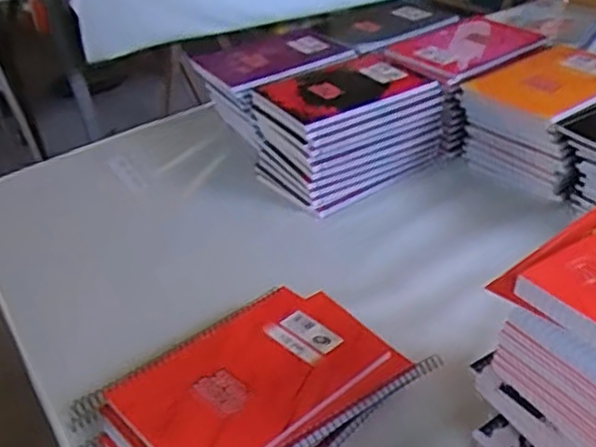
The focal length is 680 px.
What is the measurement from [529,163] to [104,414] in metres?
0.58

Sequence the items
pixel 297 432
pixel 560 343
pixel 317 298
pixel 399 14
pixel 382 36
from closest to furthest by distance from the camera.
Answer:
pixel 560 343
pixel 297 432
pixel 317 298
pixel 382 36
pixel 399 14

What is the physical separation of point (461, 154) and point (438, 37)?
0.25 meters

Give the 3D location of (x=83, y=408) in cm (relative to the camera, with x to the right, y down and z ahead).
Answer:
(-18.3, 16.0, 59.9)

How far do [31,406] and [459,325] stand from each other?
171.1 centimetres

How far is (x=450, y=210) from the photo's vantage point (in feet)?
2.79

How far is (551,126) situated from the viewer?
77.4cm

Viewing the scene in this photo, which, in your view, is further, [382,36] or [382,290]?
[382,36]

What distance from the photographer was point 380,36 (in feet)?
3.53

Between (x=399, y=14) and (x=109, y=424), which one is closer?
(x=109, y=424)

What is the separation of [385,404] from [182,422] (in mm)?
170

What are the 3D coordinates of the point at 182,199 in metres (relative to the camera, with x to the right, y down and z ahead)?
(-0.182, -0.037, 1.107)

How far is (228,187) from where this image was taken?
1.04 meters

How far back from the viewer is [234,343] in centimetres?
63.5

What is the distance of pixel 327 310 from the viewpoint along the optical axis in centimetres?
67.5

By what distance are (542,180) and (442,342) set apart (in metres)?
0.29

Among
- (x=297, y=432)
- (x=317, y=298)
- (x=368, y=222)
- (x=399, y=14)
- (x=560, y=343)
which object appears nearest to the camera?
(x=560, y=343)

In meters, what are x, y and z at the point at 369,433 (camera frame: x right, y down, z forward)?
(0.060, 0.178, 0.564)

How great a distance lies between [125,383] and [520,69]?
66.8 cm

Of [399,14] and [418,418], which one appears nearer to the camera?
[418,418]

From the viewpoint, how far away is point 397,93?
893 mm

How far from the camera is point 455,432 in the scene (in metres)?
0.55

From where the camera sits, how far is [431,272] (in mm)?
750
